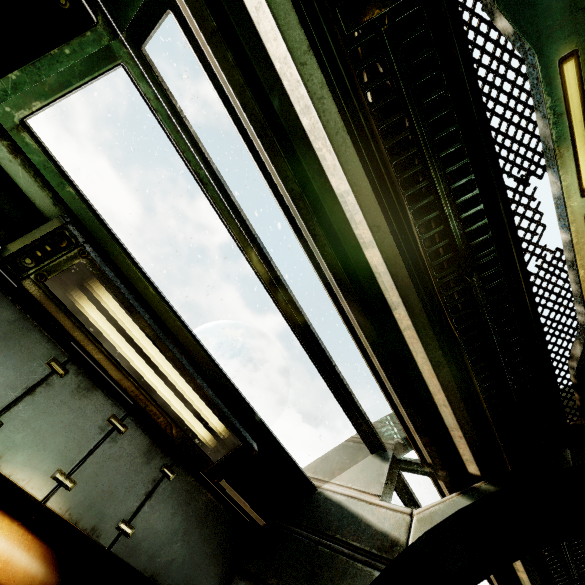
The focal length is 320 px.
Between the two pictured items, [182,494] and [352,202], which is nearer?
[352,202]

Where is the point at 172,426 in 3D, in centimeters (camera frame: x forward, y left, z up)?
(226, 83, -92)

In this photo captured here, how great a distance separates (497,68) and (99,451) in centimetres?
301

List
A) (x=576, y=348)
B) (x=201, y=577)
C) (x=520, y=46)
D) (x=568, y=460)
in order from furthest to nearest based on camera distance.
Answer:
(x=201, y=577) > (x=568, y=460) > (x=576, y=348) > (x=520, y=46)

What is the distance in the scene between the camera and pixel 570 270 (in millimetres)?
1762

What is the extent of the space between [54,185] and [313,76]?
150 cm

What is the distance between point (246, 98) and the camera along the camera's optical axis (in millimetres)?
1513

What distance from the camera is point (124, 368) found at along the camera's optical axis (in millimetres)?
2071

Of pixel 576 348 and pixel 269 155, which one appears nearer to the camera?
pixel 269 155

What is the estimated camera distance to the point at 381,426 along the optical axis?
3.08 meters

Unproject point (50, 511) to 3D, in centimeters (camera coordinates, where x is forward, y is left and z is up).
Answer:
(186, 136, -123)

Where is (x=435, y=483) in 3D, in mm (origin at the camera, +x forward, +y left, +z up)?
(2770, -1244, -1648)

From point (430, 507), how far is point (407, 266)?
1.86 metres

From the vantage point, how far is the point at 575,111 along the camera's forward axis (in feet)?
4.62

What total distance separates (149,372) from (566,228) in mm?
2568

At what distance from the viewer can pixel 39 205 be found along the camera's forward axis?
179 centimetres

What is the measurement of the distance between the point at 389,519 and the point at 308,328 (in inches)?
61.0

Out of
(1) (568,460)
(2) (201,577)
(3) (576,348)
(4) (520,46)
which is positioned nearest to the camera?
(4) (520,46)

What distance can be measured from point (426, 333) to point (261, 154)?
1354 millimetres

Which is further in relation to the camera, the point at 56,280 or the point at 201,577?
the point at 201,577

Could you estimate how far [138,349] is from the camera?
2.14m

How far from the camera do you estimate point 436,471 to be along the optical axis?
8.70 ft

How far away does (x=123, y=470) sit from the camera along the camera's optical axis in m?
2.16
